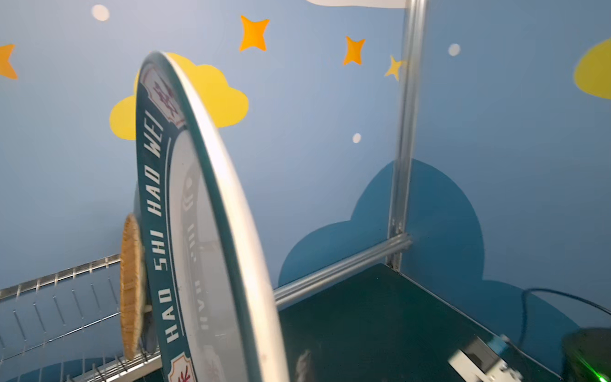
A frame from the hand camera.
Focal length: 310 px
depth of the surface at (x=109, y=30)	458mm.
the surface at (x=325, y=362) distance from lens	684mm.
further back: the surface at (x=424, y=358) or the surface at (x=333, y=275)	The surface at (x=333, y=275).
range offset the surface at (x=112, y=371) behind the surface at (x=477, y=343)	201mm.
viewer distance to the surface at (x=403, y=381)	650mm.
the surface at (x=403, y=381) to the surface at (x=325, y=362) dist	161mm.
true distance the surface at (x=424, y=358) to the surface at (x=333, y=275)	276mm.
